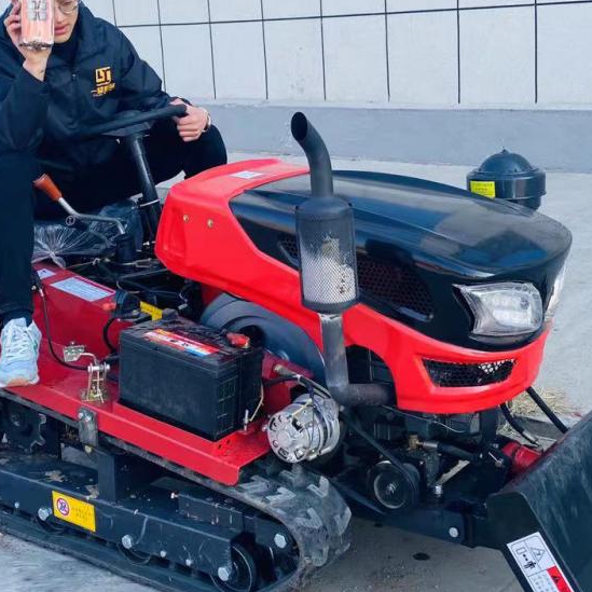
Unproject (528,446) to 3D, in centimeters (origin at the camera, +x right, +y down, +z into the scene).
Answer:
(62, 40, 309)

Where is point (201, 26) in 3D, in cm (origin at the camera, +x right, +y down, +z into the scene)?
(-73, -209, 870)

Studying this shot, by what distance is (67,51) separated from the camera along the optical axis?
11.8 feet

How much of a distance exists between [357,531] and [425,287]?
3.53 feet

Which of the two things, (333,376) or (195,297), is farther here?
(195,297)

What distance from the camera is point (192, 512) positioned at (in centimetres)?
303

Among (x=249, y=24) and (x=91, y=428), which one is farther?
(x=249, y=24)

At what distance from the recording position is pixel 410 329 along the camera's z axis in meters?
2.67

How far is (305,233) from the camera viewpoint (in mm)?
2323

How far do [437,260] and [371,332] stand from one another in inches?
10.0

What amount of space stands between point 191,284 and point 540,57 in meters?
4.24

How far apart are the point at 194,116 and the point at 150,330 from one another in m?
0.92

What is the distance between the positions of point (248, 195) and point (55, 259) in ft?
3.11

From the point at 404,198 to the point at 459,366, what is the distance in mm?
482

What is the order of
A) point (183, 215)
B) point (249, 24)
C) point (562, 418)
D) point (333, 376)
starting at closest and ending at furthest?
point (333, 376), point (183, 215), point (562, 418), point (249, 24)

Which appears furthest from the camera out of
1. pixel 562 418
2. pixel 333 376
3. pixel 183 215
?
pixel 562 418

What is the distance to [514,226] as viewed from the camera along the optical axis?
9.17ft

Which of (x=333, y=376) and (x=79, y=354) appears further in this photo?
(x=79, y=354)

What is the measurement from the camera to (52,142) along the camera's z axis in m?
3.55

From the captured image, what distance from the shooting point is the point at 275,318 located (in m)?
3.07

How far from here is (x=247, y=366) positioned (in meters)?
2.89

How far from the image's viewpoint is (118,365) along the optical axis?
10.9 ft

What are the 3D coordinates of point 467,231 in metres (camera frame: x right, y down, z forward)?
(0.41, -0.15, 2.71)
